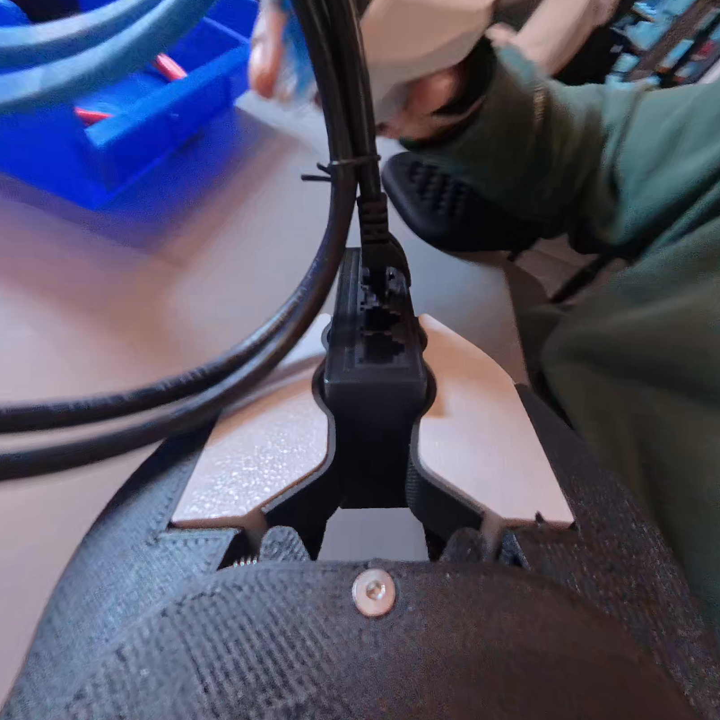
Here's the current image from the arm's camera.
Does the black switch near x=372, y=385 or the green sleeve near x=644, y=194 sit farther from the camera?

the green sleeve

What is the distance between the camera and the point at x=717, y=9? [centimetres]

58.8 centimeters

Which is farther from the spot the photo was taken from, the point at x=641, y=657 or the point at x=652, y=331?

the point at x=652, y=331

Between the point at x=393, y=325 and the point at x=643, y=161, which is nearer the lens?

the point at x=393, y=325

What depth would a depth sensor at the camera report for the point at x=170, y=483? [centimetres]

7.1 centimeters

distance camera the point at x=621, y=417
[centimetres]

21.9 centimeters

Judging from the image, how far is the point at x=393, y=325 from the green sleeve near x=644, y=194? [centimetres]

30.5 centimeters

